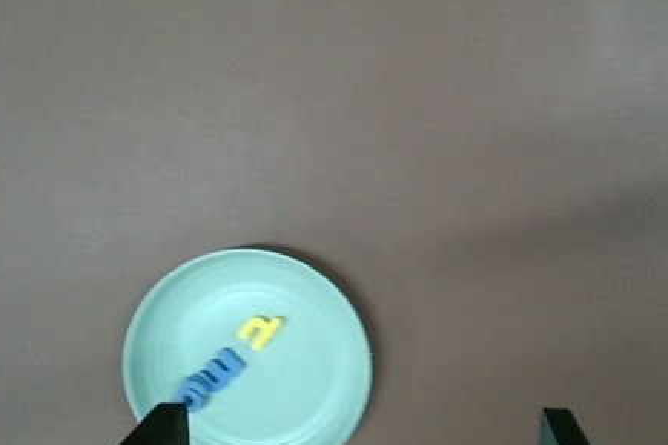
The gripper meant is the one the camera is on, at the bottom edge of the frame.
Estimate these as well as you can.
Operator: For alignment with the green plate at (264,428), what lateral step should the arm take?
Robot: 11.0 centimetres left
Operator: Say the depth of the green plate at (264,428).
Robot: 50.9 centimetres
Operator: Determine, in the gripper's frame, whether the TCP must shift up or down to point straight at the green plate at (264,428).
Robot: down
